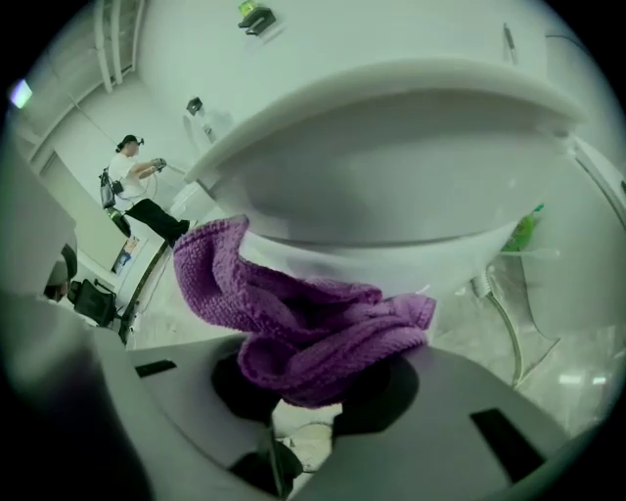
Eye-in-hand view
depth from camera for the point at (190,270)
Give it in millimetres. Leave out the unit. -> 47
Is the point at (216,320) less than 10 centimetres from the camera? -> yes
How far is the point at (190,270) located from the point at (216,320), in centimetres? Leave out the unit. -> 2.2
